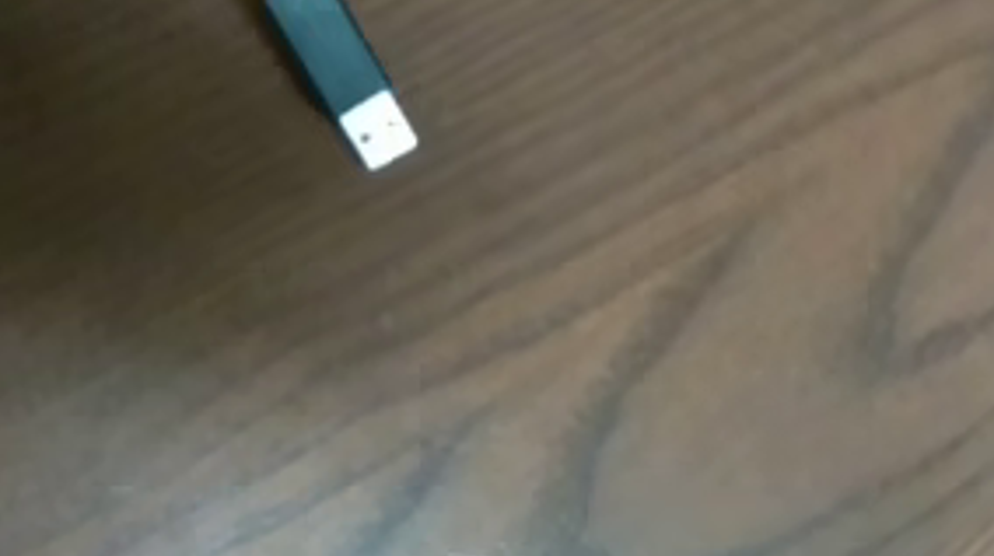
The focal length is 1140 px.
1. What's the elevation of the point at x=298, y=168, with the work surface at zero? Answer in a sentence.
The point at x=298, y=168 is 0.0 centimetres above the work surface.
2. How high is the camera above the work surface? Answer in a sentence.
The lens's height over the work surface is 24.4 centimetres.
